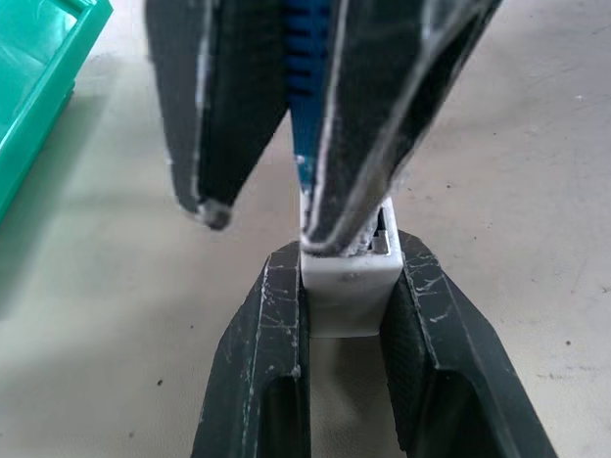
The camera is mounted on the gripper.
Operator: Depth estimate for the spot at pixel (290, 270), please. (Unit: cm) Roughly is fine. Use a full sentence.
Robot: From where the picture was taken, the spot at pixel (290, 270) is about 7 centimeters away.
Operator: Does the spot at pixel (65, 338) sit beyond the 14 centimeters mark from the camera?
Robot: nope
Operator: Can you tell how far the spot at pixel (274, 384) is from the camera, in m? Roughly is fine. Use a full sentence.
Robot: The depth of the spot at pixel (274, 384) is 0.06 meters.
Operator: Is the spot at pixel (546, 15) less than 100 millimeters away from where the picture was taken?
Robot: nope
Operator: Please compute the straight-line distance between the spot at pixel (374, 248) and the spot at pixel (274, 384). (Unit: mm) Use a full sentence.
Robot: From the spot at pixel (374, 248) to the spot at pixel (274, 384) it is 28 millimeters.
